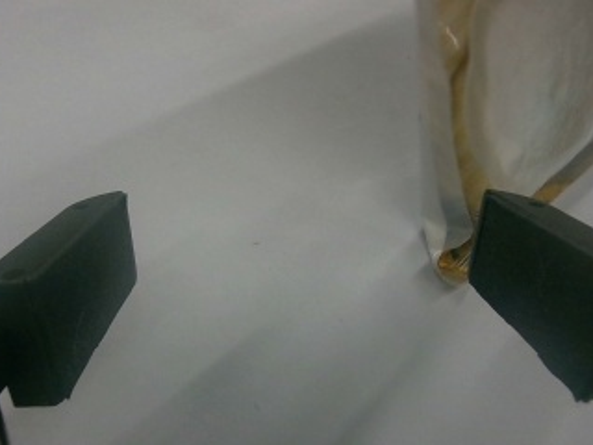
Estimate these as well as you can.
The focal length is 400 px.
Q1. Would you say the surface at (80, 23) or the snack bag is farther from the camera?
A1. surface at (80, 23)

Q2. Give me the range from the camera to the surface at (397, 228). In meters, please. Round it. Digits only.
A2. 0.16

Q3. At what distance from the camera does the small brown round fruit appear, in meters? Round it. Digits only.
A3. Not in view.

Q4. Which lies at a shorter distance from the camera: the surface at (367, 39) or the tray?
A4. Not in frame.

